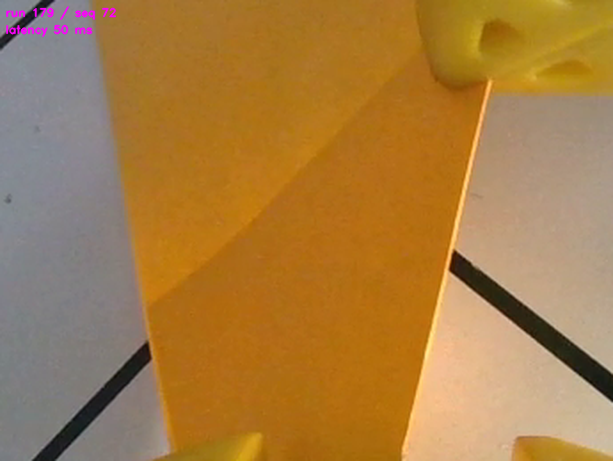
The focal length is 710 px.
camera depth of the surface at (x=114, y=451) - 14.2 cm
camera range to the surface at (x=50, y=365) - 15.4 cm
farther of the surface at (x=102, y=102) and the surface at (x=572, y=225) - the surface at (x=102, y=102)
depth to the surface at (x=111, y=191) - 16.6 cm
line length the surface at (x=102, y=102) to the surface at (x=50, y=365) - 6.4 cm
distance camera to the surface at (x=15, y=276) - 16.5 cm
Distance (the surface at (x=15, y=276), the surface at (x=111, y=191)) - 2.8 cm
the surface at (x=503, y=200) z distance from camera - 13.6 cm
